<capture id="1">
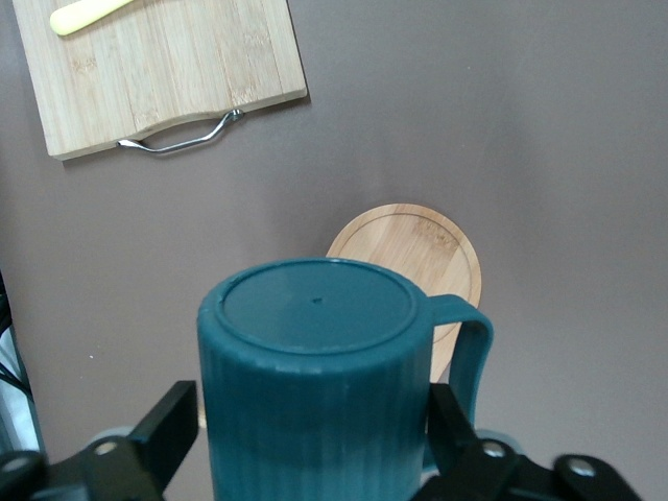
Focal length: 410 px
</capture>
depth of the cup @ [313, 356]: 10.6 cm
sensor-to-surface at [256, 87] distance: 35.1 cm
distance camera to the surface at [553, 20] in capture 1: 35.3 cm
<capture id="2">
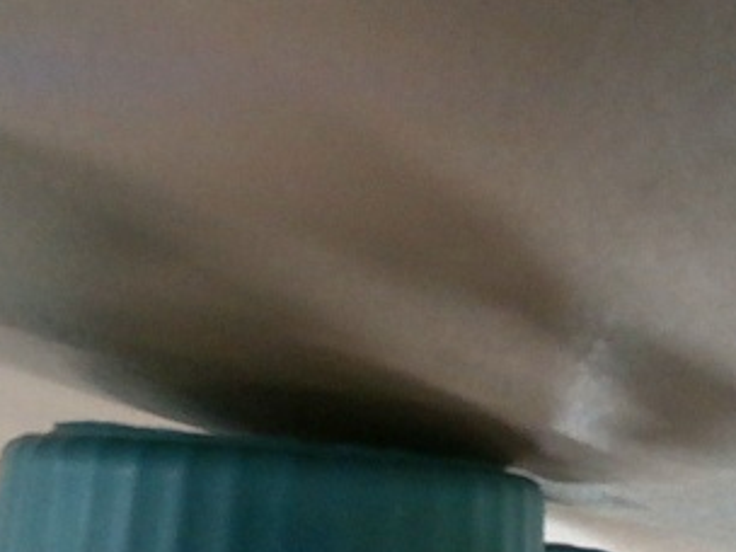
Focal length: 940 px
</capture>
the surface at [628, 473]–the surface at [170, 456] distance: 8.2 cm
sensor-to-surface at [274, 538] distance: 10.2 cm
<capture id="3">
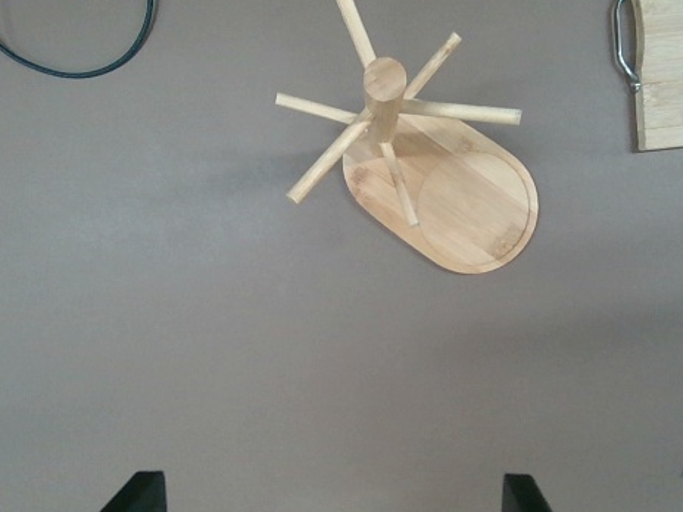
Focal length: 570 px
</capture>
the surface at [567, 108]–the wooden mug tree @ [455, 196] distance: 15.1 cm
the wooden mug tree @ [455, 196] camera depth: 59.9 cm
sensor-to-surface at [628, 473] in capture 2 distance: 15.4 cm
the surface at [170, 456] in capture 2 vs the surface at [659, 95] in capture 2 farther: the surface at [170, 456] in capture 2
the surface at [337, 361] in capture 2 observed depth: 12.1 cm
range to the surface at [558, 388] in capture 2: 11.4 cm
